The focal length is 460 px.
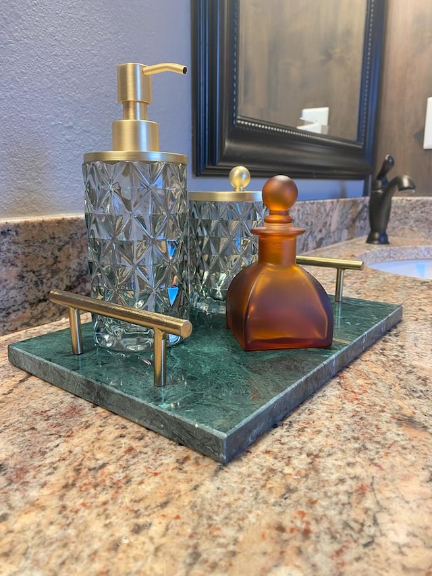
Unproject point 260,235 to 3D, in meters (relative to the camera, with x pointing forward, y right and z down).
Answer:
(0.38, 0.04, -0.04)

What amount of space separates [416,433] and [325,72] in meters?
1.00

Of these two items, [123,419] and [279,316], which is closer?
[123,419]

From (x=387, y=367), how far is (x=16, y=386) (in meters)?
0.30

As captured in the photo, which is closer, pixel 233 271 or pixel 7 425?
pixel 7 425

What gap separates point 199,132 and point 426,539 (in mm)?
596

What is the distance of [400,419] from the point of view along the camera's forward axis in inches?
11.9

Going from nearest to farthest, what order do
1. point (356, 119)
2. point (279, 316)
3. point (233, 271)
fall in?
point (279, 316)
point (233, 271)
point (356, 119)

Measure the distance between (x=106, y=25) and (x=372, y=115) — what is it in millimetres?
955

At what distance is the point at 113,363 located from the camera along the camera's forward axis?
347 mm

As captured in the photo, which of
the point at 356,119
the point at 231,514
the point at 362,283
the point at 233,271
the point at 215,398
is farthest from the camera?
the point at 356,119

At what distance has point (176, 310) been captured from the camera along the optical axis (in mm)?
402

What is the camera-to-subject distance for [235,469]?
0.82ft

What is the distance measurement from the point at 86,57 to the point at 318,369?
41 cm

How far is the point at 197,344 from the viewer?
39cm

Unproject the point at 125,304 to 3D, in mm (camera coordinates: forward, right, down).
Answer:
(383, -76, 14)

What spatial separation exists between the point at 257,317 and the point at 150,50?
396mm

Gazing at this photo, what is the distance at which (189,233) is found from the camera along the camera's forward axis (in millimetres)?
493

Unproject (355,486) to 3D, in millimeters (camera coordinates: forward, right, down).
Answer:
(235, 71, 102)

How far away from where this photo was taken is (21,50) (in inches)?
17.4

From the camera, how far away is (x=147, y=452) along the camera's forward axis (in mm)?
265

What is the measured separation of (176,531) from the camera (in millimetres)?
205

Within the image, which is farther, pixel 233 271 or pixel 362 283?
pixel 362 283
